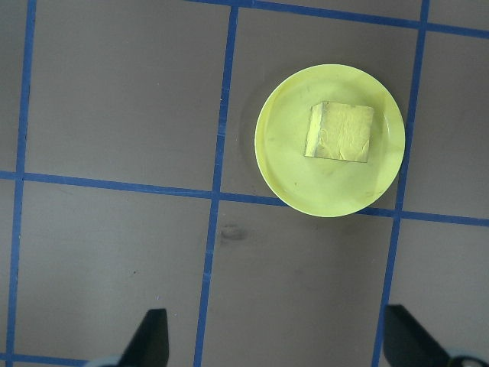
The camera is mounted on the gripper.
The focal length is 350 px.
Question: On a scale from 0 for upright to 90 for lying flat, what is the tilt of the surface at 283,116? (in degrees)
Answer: 87°

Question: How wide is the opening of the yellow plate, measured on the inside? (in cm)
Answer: 17.5 cm

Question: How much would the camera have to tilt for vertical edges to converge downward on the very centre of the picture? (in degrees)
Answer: 5°

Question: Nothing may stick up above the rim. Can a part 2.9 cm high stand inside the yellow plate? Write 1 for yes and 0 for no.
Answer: 0

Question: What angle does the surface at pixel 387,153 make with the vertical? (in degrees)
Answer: 65°

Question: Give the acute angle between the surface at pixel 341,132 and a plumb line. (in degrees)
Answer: 90°

